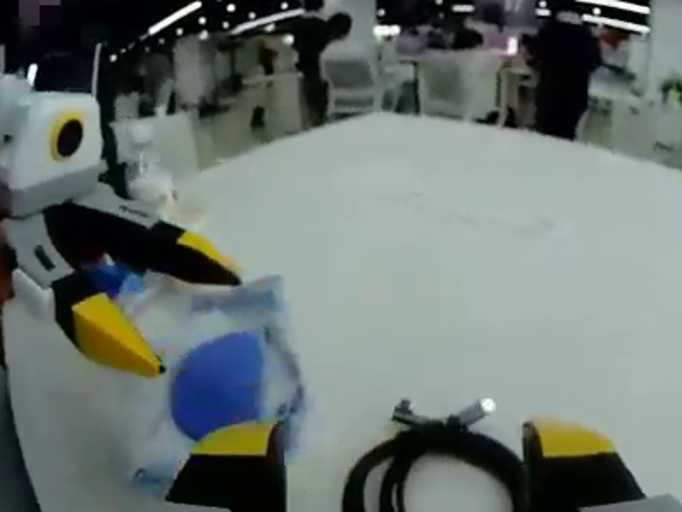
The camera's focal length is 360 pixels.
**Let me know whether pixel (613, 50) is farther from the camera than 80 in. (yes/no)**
yes

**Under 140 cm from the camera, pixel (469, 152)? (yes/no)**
yes

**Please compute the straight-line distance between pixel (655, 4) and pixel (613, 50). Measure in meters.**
1.08 m

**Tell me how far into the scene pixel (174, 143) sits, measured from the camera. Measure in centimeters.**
194 cm

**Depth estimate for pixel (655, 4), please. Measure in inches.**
104 in

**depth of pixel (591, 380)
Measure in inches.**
9 in

